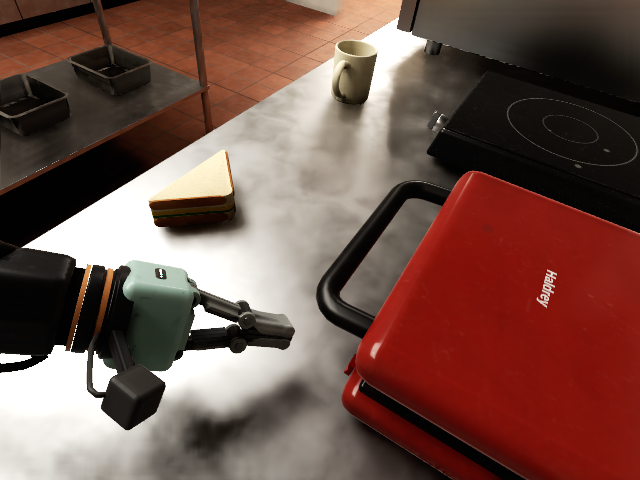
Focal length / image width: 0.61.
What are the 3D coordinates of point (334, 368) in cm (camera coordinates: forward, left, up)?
(40.5, -1.5, -13.0)

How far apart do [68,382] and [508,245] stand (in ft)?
1.42

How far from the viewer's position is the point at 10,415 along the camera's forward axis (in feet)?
1.14

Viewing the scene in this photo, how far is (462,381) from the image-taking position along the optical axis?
279 millimetres

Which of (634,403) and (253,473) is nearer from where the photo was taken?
(634,403)

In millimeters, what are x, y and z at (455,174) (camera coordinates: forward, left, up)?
(659, -224, 108)

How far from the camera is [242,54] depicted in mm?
2994

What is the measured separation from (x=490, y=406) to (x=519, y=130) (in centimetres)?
52.1

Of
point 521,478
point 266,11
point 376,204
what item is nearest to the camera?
point 521,478

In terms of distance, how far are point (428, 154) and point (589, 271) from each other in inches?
14.12

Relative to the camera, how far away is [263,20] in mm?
3526

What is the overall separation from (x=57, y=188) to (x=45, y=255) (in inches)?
73.26

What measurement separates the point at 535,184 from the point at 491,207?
24.8 centimetres

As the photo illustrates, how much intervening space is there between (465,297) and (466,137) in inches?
14.84

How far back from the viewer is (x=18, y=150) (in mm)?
1550

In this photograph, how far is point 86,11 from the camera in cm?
322.7

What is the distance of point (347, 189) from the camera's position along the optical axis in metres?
0.60

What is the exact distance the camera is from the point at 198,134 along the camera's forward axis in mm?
2215

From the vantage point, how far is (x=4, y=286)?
0.24 meters

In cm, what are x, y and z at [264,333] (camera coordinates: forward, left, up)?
(34.7, 4.8, -8.2)

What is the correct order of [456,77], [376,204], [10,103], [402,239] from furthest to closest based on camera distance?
[10,103], [456,77], [376,204], [402,239]

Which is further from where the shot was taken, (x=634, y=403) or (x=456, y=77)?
(x=456, y=77)

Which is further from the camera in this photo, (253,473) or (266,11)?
(266,11)
